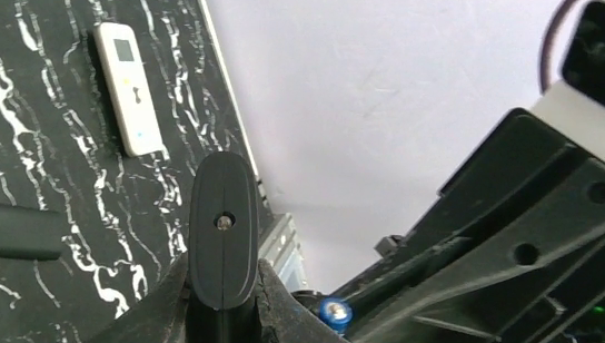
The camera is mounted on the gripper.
how far the spot at pixel <375, 103> from the spot at pixel <226, 273>
In centimeters, please.
Answer: 68.1
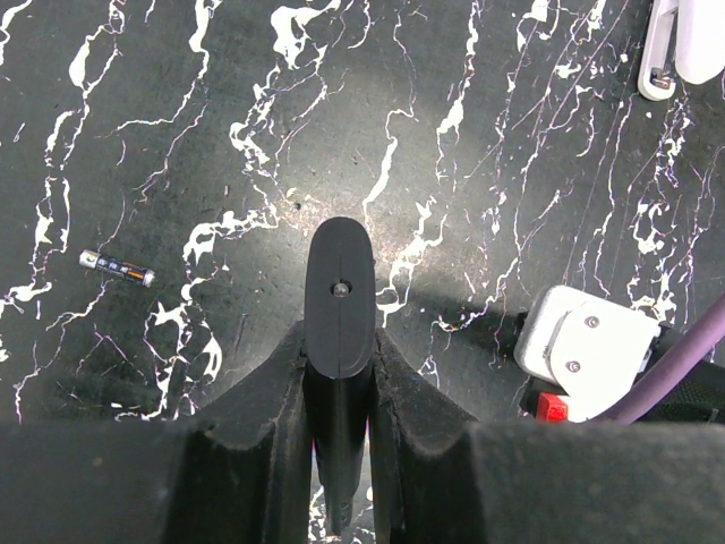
how far the spot at pixel <676, 73> from the spot at pixel <544, 356>
In centimeters, please.
Answer: 31.2
